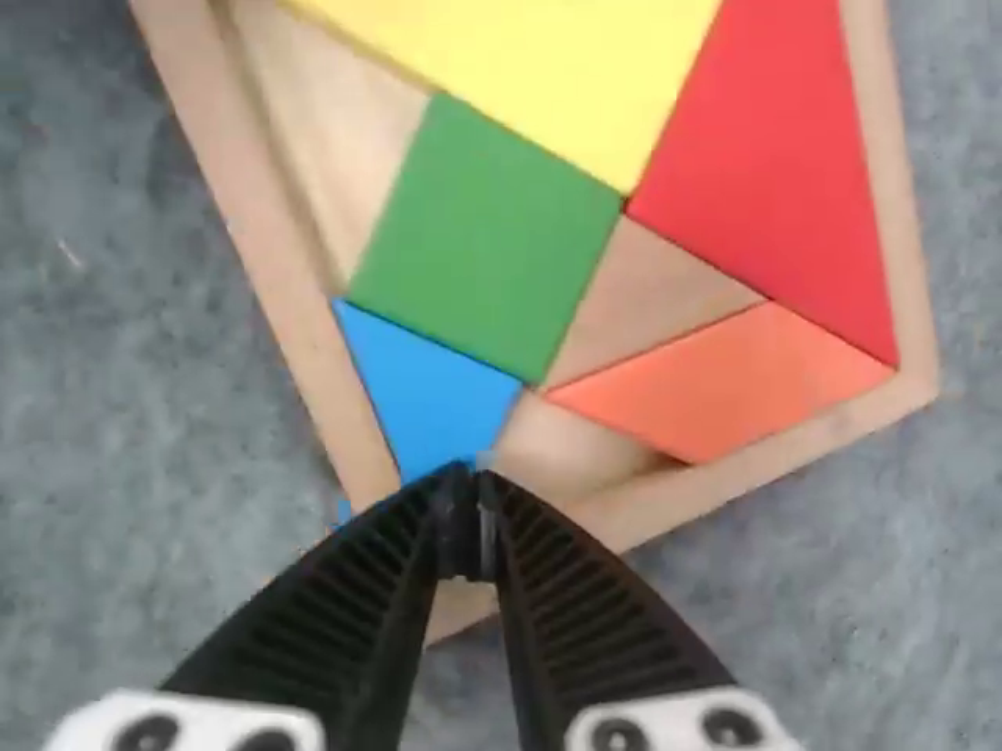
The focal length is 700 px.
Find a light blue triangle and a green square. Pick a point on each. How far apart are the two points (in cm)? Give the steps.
Light blue triangle: pixel (443, 402), depth ≈ 12.4 cm
Green square: pixel (492, 233), depth ≈ 12.1 cm
Gap across the image ≈ 3.0 cm
Depth gap = 12.4 − 12.1 = 0.3 cm
Straight-line distance = √(gap across the image² + depth gap²) = √(3.0² + 0.3²) = 3.0 cm
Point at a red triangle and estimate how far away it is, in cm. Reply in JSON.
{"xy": [756, 180], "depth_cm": 13.3}
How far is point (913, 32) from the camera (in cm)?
14.5
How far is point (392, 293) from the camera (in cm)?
11.8
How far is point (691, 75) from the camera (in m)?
0.126
